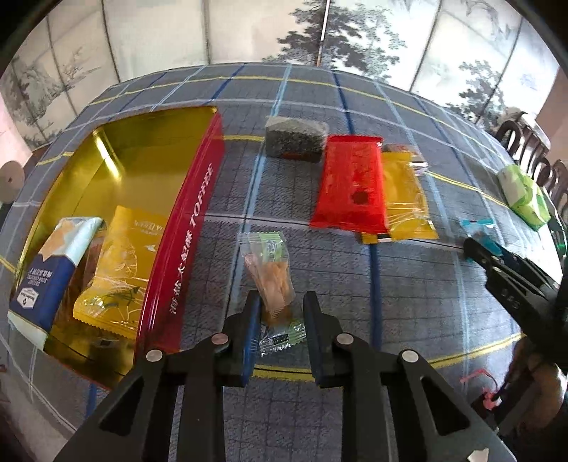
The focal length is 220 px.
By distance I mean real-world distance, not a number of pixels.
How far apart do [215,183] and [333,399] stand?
197 mm

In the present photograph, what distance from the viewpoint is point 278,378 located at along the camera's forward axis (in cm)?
11.8

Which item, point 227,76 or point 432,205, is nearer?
point 432,205

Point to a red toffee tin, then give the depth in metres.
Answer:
(181,227), 0.123 metres

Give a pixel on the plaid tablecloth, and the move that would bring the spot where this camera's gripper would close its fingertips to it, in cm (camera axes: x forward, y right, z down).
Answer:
(408, 302), offset (1.6, 9.9, 1.3)

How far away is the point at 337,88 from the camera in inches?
12.83

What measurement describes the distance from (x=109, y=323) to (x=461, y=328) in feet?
0.896

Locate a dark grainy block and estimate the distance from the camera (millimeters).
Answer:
[296, 137], 187 millimeters

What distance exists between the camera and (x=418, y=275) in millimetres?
158

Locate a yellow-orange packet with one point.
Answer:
[405, 199]

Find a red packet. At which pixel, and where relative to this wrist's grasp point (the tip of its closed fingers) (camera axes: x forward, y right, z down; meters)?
[350,187], offset (0.040, 0.056, -0.079)

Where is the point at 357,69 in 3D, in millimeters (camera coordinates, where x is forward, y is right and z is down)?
(707, 329, -760)

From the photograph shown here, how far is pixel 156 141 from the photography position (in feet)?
0.673

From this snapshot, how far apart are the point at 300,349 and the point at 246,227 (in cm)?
9.8

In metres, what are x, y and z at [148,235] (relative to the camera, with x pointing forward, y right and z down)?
(0.131, -0.093, -0.004)

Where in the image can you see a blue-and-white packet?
(53, 270)

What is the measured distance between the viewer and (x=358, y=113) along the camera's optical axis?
0.279 m

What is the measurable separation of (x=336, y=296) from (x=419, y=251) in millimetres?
94

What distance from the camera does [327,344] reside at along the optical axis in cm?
7.6

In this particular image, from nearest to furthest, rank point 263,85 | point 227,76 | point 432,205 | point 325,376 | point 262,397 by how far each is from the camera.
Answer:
point 325,376
point 262,397
point 432,205
point 263,85
point 227,76

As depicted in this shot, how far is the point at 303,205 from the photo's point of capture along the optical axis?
0.183m

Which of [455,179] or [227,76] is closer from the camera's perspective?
[455,179]

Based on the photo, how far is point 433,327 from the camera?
13.7cm
